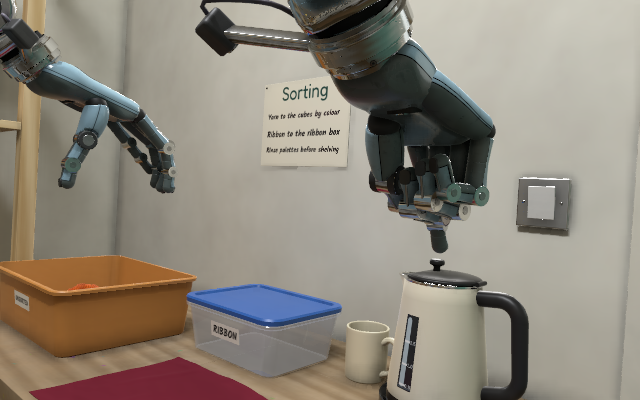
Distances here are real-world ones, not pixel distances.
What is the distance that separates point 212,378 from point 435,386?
15.33 inches

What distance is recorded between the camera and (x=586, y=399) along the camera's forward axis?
31.72 inches

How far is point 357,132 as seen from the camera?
1.131 metres

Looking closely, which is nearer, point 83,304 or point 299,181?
point 83,304

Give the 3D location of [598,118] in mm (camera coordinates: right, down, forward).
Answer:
(456, -133, 805)

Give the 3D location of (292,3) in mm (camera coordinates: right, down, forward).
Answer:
(-15, -108, 271)

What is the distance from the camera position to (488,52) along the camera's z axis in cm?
93.1

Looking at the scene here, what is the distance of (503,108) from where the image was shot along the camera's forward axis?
0.909 metres

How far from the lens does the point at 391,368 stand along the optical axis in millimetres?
775

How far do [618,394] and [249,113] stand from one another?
1059 mm

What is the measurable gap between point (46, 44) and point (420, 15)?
0.733 meters

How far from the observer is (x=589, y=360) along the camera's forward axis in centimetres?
80.4

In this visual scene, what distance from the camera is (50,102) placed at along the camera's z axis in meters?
1.685

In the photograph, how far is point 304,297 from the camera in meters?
1.059

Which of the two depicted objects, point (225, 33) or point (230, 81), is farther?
point (230, 81)

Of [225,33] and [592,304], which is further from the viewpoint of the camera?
[592,304]

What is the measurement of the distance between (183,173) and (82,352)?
0.753m

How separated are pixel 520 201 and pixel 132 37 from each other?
1.555 metres

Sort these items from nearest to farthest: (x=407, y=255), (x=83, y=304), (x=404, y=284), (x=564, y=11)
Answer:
(x=404, y=284)
(x=564, y=11)
(x=83, y=304)
(x=407, y=255)

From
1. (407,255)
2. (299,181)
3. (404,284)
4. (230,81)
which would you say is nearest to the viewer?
(404,284)

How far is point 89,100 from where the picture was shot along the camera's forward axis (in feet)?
1.968

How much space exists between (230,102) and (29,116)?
0.519 meters

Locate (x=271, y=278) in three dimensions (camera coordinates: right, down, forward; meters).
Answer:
(-0.129, 0.209, 1.306)
